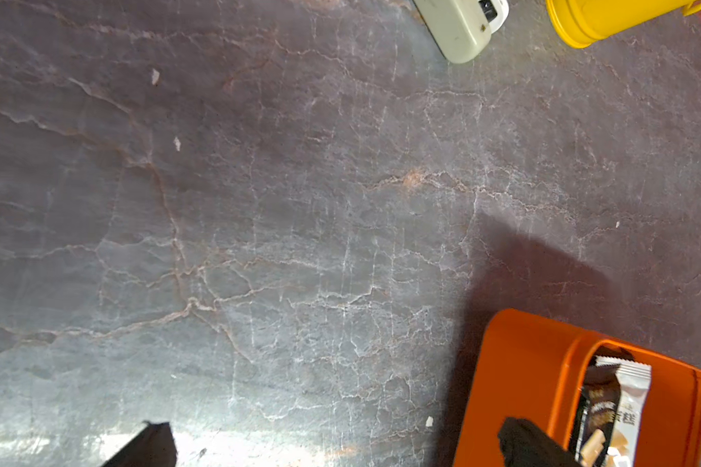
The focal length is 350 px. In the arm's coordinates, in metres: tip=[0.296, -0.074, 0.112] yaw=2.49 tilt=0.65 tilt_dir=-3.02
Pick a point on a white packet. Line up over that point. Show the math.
White packet: at (634, 374)
Where the gripper would land: (247, 336)
Gap right in the image ≈ 0.272 m
Gap up in the image ≈ -0.048 m
Image right, in the arm's axes = (cos(yaw), sin(yaw)) = (cos(2.49), sin(2.49)) = (-0.795, 0.606)
Image up, in the arm's axes = (-sin(yaw), cos(yaw)) = (-0.606, -0.795)
Move = gap right × image right + gap up × image up = 0.272 × (-0.795, 0.606) + (-0.048) × (-0.606, -0.795) = (-0.187, 0.203) m
Goal = tip + move = (0.296, -0.074) + (-0.187, 0.203) = (0.109, 0.129) m
Distance to move = √((-0.187)² + 0.203²) = 0.276 m
Already lined up (within 0.02 m)? 0.276 ≥ 0.02, so no
